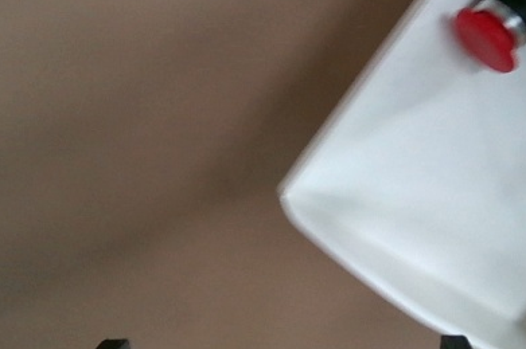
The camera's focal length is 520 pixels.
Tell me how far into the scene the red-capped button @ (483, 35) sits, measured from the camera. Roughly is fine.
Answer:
The red-capped button @ (483, 35) sits about 9 inches away.
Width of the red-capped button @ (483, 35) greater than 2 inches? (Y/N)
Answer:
N
